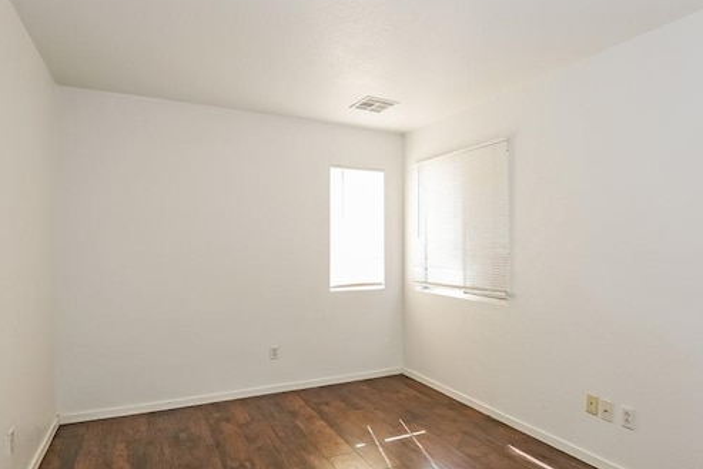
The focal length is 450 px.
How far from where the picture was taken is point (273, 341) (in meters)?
4.09

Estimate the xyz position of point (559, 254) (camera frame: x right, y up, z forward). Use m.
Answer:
(1.39, -0.13, 2.97)

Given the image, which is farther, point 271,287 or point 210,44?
point 271,287

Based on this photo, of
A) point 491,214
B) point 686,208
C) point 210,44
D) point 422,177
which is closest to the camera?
point 686,208

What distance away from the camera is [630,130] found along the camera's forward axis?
2.54 metres

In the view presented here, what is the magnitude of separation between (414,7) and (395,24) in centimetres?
19

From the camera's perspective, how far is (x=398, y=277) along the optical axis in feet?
15.5

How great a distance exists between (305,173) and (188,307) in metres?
1.58

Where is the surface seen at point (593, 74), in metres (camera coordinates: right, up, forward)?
(1.49, 0.98, 2.76)

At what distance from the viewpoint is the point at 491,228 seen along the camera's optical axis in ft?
11.6

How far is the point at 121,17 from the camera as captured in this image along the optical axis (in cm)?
241

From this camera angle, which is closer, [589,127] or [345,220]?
[589,127]

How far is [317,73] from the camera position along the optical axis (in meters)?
3.11

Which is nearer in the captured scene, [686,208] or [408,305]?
[686,208]

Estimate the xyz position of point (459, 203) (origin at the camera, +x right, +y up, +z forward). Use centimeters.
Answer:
(94, 27, 388)

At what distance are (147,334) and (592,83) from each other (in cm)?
369

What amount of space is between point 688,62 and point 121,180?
3.80 meters

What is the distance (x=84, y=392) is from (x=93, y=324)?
20.5 inches

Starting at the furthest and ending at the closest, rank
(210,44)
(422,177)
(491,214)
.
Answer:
(422,177), (491,214), (210,44)

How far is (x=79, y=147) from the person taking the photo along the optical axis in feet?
11.5

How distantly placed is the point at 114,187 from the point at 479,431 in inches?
131

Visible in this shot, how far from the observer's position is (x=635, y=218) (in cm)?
251

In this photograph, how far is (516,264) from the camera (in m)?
3.31
